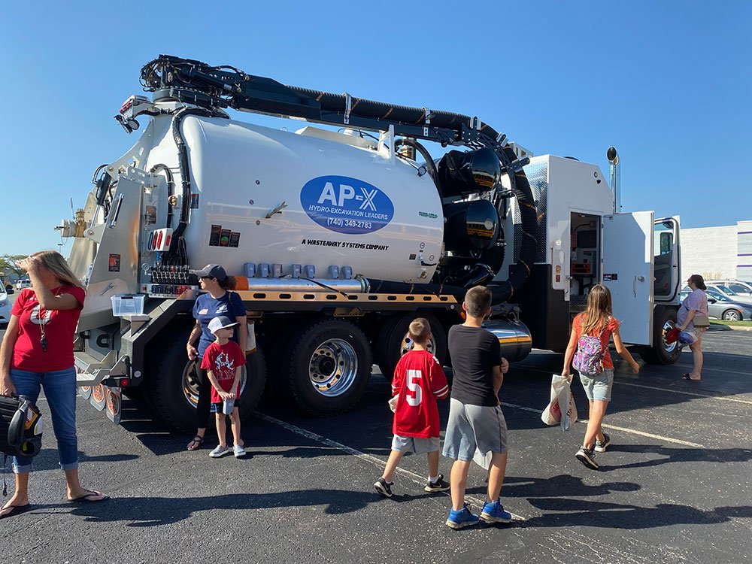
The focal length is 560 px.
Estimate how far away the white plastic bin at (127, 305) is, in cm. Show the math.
Edge pixels: (111, 306), (144, 304)
Real size ≈ 30.4 cm
Size in pixels = √((144 - 111)² + (306 - 304)²) = 33 px
Depth = focal length · real size / size in pixels = 560 · 30.4 / 33 = 515.9 cm
